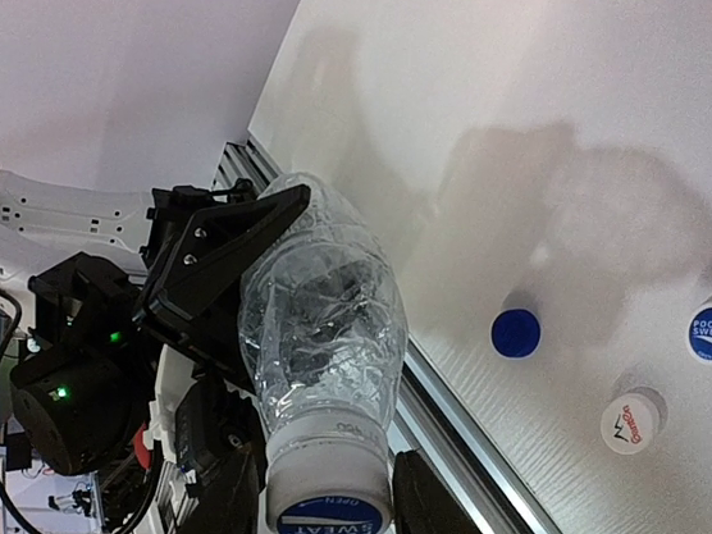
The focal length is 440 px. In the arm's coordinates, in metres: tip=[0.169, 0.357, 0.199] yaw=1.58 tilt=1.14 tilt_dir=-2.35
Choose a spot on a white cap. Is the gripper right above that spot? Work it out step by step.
White cap: pixel (631, 421)
Spot straight below the gripper: (613, 389)
Offset right in the picture ≈ 0.015 m
Offset up in the picture ≈ -0.017 m
Picture right, in the arm's axes = (cos(yaw), sin(yaw)) = (cos(1.58), sin(1.58)) = (-0.009, 1.000)
Picture up, in the arm's axes = (-sin(yaw), cos(yaw)) = (-1.000, -0.009)
Move = offset right × picture right + offset up × picture up = 0.015 × (-0.009, 1.000) + (-0.017) × (-1.000, -0.009) = (0.017, 0.015) m
Target = tip + move = (0.169, 0.357) + (0.017, 0.015) = (0.186, 0.372) m
Length of the move = √(0.017² + 0.015²) = 0.023 m
Lined up (within 0.02 m)? 0.023 ≥ 0.02, so no
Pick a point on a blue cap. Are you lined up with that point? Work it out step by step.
Blue cap: pixel (515, 332)
Spot straight below the gripper: (613, 389)
Offset right in the picture ≈ -0.060 m
Offset up in the picture ≈ 0.040 m
Picture right, in the arm's axes = (cos(yaw), sin(yaw)) = (cos(1.58), sin(1.58)) = (-0.009, 1.000)
Picture up, in the arm's axes = (-sin(yaw), cos(yaw)) = (-1.000, -0.009)
Move = offset right × picture right + offset up × picture up = -0.060 × (-0.009, 1.000) + 0.040 × (-1.000, -0.009) = (-0.039, -0.060) m
Target = tip + move = (0.169, 0.357) + (-0.039, -0.060) = (0.130, 0.297) m
Length of the move = √((-0.039)² + (-0.060)²) = 0.072 m
Lined up (within 0.02 m)? 0.072 ≥ 0.02, so no
